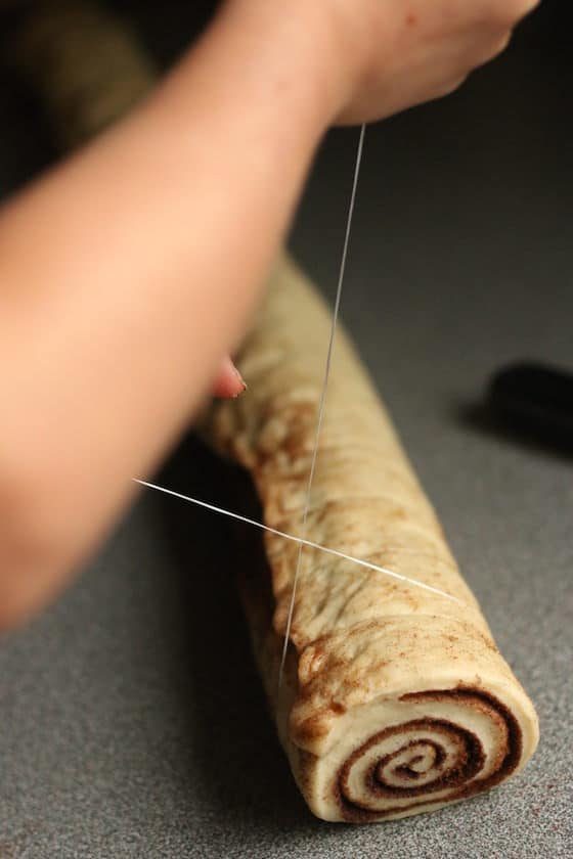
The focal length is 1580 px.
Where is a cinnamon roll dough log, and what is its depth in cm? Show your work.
Position in the image: (351, 623)
Edge pixels: (281, 259), (429, 807)
Apparent span = sqrt((429 - 281)^2 + (807 - 259)^2) = 568 px
Actual span ≈ 18.0 cm
Distance from the camera = focal length * actual span / apparent span = 1580 * 18.0 / 568 = 50.1 cm
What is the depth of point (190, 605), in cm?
63.1
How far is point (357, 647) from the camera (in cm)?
48.2
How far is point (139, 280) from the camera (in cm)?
30.4
